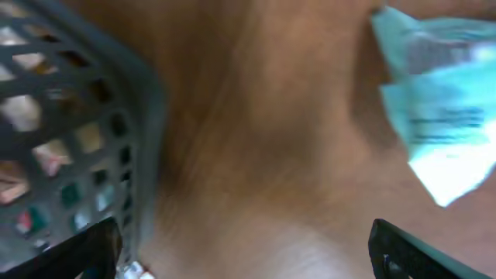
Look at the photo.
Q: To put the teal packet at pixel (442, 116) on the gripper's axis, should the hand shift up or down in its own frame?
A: up
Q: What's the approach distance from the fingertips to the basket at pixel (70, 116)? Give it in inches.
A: ~2.6 in
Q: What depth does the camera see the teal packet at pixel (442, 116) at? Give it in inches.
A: ~3.4 in
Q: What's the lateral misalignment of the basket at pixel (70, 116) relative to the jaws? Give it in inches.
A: 4.1 in left
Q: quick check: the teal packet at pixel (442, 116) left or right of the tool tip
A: right
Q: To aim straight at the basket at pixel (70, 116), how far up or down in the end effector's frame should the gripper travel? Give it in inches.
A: 0.9 in up
